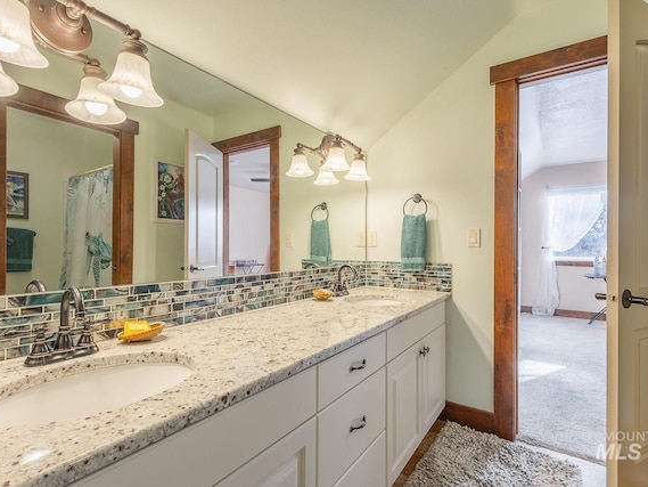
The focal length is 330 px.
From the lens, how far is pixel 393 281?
2344 mm

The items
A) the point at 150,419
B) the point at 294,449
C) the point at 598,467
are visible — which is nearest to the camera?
the point at 150,419

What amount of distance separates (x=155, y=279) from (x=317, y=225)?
1.13 metres

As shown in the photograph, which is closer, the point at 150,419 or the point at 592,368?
the point at 150,419

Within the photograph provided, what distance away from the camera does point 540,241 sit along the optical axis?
538 cm

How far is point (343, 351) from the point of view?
1075mm

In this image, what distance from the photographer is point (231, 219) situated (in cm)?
157

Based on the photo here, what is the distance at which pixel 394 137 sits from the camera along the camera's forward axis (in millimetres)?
2336

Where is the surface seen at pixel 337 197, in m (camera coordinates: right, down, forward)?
(0.09, -0.32, 2.32)

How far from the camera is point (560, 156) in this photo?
16.2 feet

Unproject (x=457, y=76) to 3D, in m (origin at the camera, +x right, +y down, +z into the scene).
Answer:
(0.84, -1.05, 2.12)

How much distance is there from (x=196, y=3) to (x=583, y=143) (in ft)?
16.2

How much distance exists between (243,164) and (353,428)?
1230mm

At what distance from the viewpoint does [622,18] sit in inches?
48.8

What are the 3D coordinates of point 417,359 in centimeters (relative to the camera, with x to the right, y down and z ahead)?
(47, 58, 167)

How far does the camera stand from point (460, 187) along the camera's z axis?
6.88 feet

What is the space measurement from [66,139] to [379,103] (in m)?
1.69

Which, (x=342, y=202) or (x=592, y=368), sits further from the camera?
(x=592, y=368)

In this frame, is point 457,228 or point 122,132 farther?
point 457,228

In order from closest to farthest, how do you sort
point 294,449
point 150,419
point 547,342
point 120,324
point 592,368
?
1. point 150,419
2. point 294,449
3. point 120,324
4. point 592,368
5. point 547,342

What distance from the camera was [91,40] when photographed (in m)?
1.00

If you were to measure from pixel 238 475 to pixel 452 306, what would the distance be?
175 centimetres

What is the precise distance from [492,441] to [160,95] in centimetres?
237
